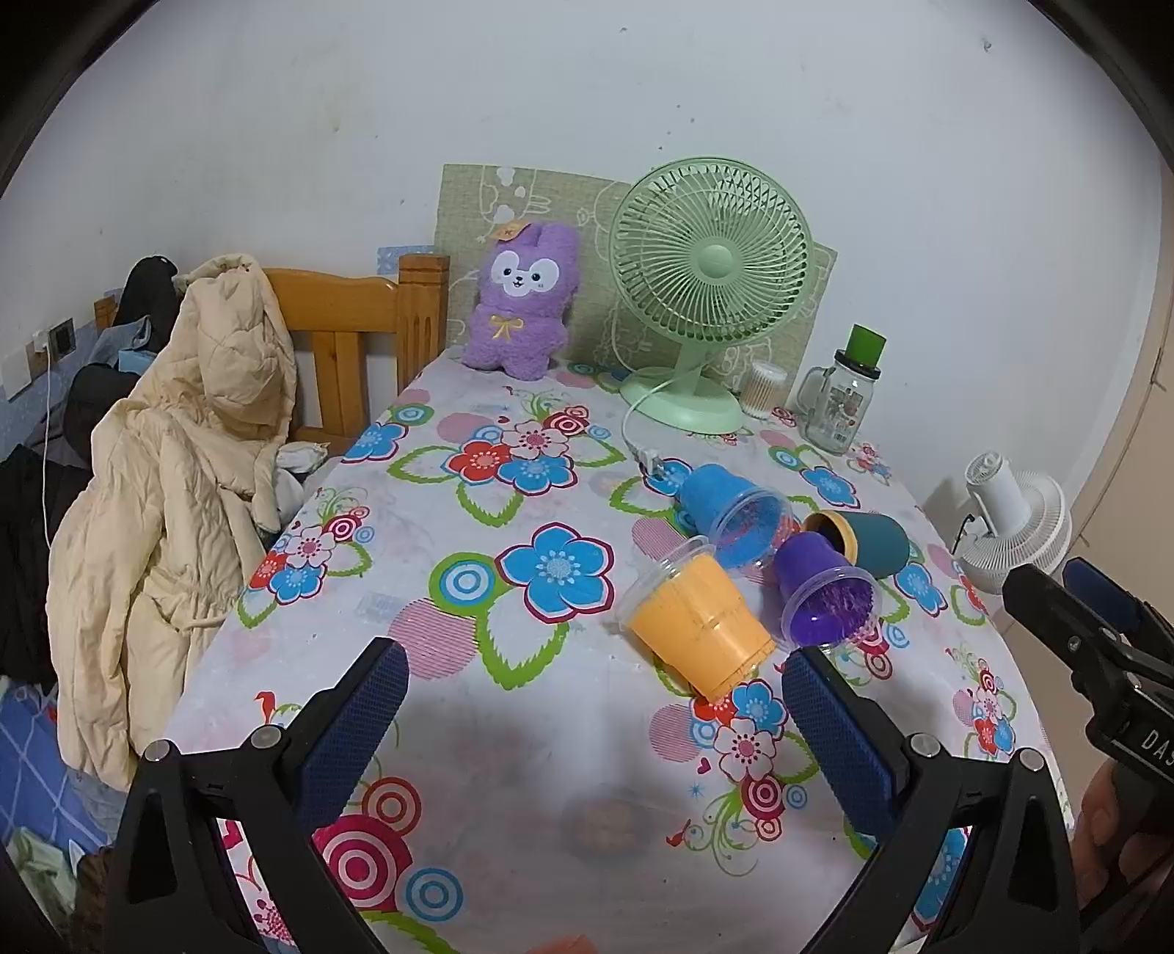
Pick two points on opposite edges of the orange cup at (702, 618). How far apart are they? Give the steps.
Physical span ≈ 5.8 cm
Opposite edges: (658, 655), (737, 590)
Apparent span = √((737 − 658)² + (655 − 590)²) = 102 px
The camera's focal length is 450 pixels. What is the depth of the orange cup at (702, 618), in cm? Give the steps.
Depth = focal length × physical span ÷ apparent span = 450 × 5.8 ÷ 102 = 25.6 cm
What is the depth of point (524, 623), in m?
0.280
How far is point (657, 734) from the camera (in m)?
0.232
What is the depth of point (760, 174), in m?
0.329
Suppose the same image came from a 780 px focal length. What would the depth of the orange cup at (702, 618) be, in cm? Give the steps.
Depth = focal length × physical span ÷ apparent span = 780 × 5.8 ÷ 102 = 44.4 cm
